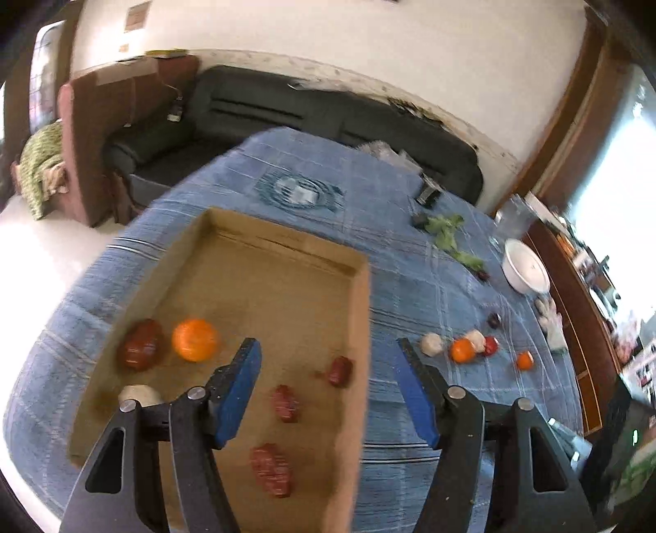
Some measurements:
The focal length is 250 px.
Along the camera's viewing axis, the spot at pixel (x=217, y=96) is 108.8 centimeters out.
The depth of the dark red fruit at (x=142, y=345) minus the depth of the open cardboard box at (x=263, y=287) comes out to -10.5 centimeters.
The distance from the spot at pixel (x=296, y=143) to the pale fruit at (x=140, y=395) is 58.4 centimeters.
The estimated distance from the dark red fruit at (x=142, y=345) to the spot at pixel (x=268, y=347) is 11.3 centimeters.
